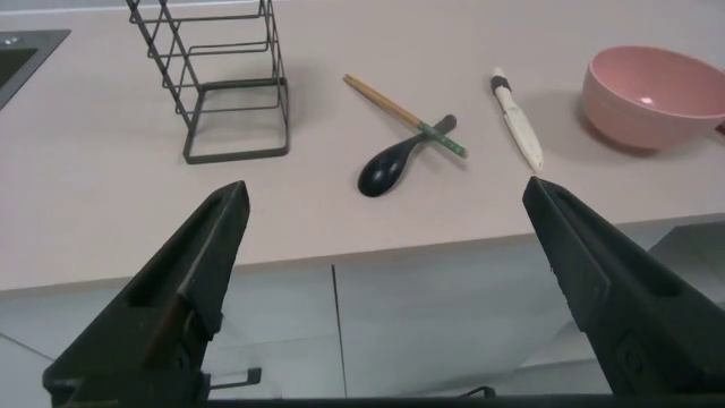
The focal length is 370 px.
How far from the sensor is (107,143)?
0.42m

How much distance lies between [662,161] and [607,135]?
72 millimetres

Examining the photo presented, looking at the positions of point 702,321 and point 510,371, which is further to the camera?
point 510,371

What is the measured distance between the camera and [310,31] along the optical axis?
24.53 inches

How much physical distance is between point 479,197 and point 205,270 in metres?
0.33

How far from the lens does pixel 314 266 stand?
0.34 meters

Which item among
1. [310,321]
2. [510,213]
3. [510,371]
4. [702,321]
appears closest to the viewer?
[702,321]

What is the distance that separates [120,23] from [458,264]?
0.67 meters

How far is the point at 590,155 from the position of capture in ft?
1.42

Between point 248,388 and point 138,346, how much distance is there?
75.4cm

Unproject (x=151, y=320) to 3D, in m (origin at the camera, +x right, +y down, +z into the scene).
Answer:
(-0.043, 0.022, 0.075)

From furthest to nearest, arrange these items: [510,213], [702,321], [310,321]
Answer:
[310,321]
[510,213]
[702,321]

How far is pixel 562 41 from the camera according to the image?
2.109 ft

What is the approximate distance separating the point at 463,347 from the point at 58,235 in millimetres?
637

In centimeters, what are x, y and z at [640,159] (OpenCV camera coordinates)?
(33.4, -6.0, 43.5)

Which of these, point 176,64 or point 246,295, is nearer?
point 246,295

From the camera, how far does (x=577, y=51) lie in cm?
61.9

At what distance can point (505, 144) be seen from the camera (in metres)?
0.44

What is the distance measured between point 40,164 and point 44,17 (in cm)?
41.3

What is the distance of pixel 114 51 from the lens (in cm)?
55.7

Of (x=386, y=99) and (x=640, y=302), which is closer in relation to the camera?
(x=640, y=302)

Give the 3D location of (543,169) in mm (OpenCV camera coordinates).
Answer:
(205, -45, 413)

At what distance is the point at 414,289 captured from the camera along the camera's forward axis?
1.480ft
